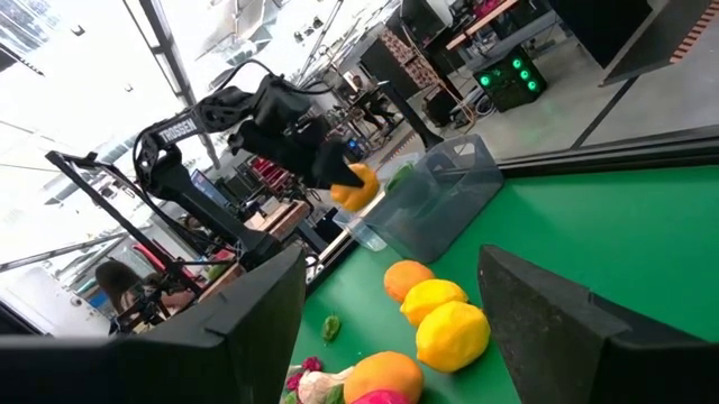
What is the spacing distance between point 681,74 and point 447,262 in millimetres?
2305

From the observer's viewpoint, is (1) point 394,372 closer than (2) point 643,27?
Yes

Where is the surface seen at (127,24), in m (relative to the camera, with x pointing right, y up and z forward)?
(-1.963, 1.510, 3.093)

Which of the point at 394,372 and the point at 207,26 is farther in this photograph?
the point at 207,26

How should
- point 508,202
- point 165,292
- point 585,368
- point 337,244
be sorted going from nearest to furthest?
1. point 585,368
2. point 508,202
3. point 337,244
4. point 165,292

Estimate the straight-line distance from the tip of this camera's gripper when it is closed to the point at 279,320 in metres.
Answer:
0.040

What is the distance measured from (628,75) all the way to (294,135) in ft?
8.597

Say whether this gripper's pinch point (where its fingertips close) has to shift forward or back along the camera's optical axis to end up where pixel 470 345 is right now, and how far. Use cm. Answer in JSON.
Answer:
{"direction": "forward", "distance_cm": 19.8}

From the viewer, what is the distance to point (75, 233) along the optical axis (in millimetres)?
4006

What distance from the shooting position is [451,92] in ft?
12.486

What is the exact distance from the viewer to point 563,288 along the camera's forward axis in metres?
0.075

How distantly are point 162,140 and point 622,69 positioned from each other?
2.927 metres

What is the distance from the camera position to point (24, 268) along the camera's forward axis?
3.467 metres

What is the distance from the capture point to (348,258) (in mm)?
778

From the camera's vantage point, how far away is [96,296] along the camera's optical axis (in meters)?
3.893

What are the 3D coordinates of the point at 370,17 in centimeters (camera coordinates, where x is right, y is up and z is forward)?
(16.2, 237.6, 471.7)

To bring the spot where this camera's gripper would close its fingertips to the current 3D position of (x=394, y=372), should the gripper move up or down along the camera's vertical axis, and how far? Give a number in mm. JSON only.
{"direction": "down", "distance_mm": 132}

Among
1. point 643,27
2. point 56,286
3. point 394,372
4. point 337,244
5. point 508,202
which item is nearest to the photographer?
point 394,372

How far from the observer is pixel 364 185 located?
2.084ft

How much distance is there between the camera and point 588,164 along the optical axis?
0.424 metres

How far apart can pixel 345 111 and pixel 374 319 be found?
457.9 centimetres

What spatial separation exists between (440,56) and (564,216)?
142.39 inches

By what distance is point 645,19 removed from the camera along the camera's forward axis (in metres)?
2.828

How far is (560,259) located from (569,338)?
323mm

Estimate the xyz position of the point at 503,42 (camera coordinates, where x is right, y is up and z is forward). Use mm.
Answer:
(1304, 1419, 3248)

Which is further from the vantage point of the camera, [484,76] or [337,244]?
[484,76]

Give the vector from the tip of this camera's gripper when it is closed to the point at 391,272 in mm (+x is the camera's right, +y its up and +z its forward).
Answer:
(32, -72, 356)
